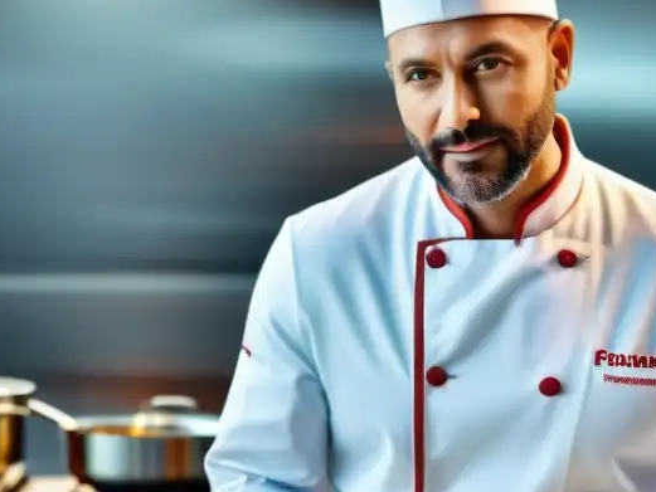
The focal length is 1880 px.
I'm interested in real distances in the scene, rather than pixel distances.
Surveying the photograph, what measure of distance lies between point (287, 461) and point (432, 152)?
52 cm

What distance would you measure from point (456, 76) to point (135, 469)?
172cm

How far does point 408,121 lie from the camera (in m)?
2.49

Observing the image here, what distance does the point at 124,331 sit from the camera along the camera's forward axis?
459 centimetres

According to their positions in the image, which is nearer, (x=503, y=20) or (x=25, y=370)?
(x=503, y=20)

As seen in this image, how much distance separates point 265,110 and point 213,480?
6.50 feet

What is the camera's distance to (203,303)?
4580 millimetres

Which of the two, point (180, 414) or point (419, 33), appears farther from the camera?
point (180, 414)

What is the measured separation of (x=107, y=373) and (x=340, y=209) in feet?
6.13

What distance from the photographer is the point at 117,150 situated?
15.1 ft

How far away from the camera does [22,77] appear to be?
4.59 m

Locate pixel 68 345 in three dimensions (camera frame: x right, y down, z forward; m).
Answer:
(-0.63, 0.24, 4.59)

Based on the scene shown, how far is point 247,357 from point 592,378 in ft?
1.69

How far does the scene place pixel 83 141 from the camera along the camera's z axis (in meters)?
4.60

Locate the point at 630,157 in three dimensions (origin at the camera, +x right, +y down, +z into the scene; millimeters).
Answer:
(711, -207, 4453)

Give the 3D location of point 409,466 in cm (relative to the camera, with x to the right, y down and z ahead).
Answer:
(12, 31, 266)

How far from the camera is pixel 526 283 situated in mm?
2663

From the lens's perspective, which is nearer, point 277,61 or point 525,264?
point 525,264

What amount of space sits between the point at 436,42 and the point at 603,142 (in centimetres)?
202

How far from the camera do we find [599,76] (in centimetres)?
444

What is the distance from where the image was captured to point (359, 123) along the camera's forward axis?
456 centimetres
